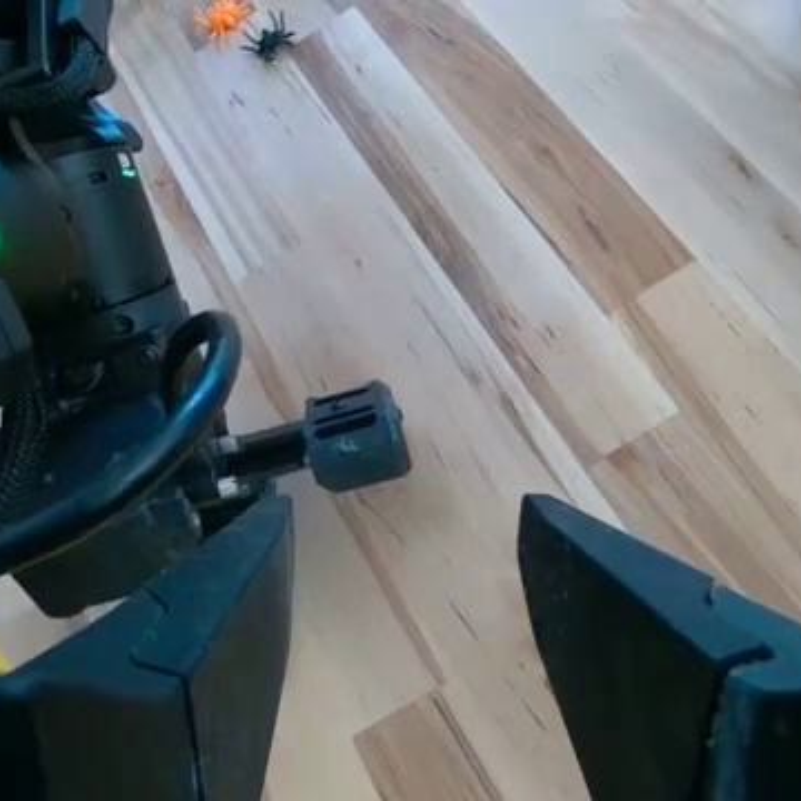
<question>Seen from my wrist camera, is the dark spider above or below my line, and how far? Use a full sentence.</question>
<answer>In the tool frame, the up-or-down offset from the tool line to the dark spider is 10.5cm up.</answer>
<question>Give the along-axis distance from the fingertip plane to the dark spider. Use a full sentence.</question>
<answer>Measured along the approach axis, the fingertips are short of the dark spider by 35.4cm.</answer>
<question>On which side, left or right, of the fingers is the dark spider? Use a full sentence.</question>
<answer>With respect to the fingers, the dark spider is located on the left.</answer>
